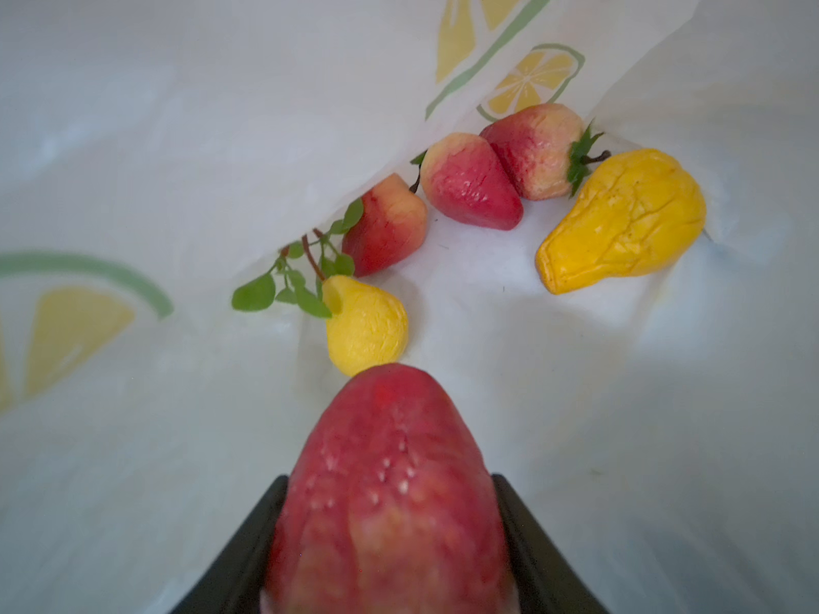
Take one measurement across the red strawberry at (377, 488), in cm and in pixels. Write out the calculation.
Real span ≈ 4.5 cm
Edge pixels: (288, 488), (493, 488)
Apparent span = 493 - 288 = 205 px
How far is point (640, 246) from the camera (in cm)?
17.4
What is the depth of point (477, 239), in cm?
24.8
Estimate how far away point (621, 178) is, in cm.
17.6
